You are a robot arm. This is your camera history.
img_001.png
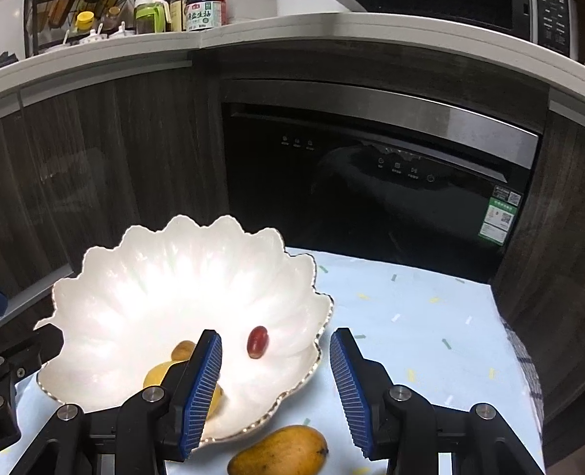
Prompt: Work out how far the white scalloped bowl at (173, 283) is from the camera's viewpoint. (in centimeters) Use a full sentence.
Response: The estimated depth of the white scalloped bowl at (173, 283) from the camera is 33.9 cm.

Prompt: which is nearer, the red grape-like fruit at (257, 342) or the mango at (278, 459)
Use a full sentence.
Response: Of the red grape-like fruit at (257, 342) and the mango at (278, 459), the camera is closer to the mango.

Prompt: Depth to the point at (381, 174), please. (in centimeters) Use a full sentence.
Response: From the look of it, the point at (381, 174) is 45.8 cm from the camera.

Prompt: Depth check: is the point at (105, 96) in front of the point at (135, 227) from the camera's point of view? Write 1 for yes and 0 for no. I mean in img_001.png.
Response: 0

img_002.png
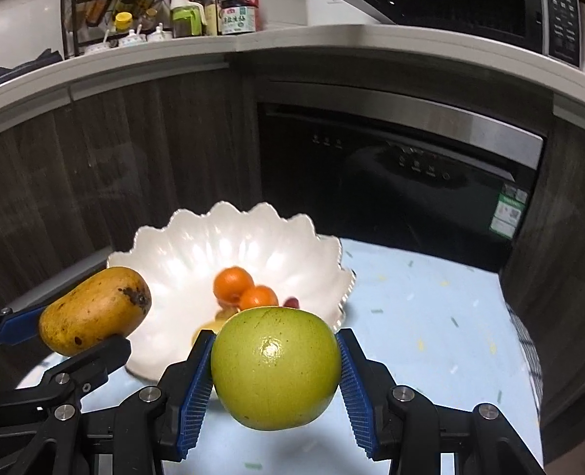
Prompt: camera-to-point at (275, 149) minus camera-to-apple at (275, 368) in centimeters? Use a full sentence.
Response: The distance from the camera to the point at (275, 149) minus the distance to the apple at (275, 368) comes out to 59.2 cm.

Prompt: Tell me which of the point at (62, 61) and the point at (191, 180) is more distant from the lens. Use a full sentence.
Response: Of the point at (62, 61) and the point at (191, 180), the one with the larger depth is the point at (191, 180).

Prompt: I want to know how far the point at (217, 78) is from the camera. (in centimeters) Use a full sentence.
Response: Relative to the camera, the point at (217, 78) sits at a depth of 59.1 cm.

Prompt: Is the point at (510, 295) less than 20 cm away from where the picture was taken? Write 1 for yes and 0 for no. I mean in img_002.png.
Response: 0

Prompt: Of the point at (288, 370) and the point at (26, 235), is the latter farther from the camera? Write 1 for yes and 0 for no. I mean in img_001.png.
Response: 1

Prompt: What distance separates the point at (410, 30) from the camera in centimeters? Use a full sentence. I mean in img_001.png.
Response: The distance from the camera to the point at (410, 30) is 29.8 cm.

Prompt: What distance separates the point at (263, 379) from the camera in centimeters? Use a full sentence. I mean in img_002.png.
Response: From the lens, the point at (263, 379) is about 8.2 cm away.

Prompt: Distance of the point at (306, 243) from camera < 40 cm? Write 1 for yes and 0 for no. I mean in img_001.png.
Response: 0

